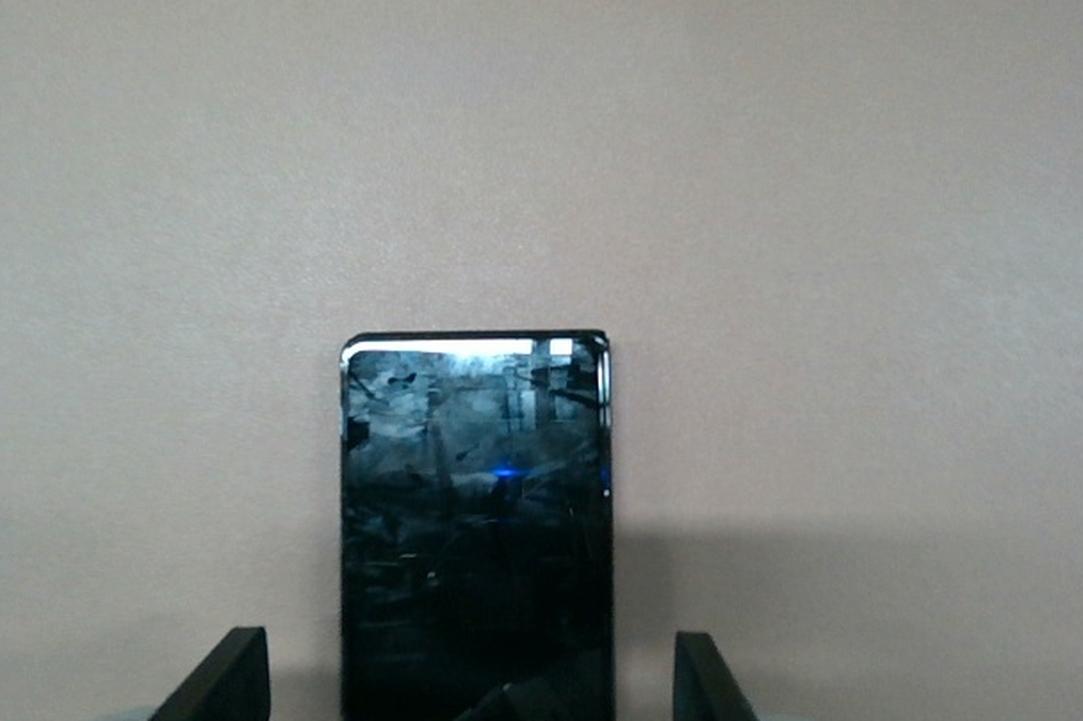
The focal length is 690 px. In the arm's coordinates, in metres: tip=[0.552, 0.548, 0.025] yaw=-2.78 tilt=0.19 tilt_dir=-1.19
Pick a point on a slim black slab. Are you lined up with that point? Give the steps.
Slim black slab: at (476, 575)
Spot straight below the gripper: (481, 631)
Offset right in the image ≈ -0.001 m
Offset up in the image ≈ 0.014 m
Image right, in the arm's axes = (cos(yaw), sin(yaw)) = (cos(-2.78), sin(-2.78)) = (-0.935, -0.354)
Image up, in the arm's axes = (-sin(yaw), cos(yaw)) = (0.354, -0.935)
Move = offset right * image right + offset up * image up = -0.001 * (-0.935, -0.354) + 0.014 * (0.354, -0.935) = (0.006, -0.013) m
Goal = tip + move = (0.552, 0.548) + (0.006, -0.013) = (0.558, 0.535) m
Distance to move = sqrt(0.006^2 + (-0.013)^2) = 0.014 m
Lined up (within 0.02 m)? 0.014 < 0.02, so yes
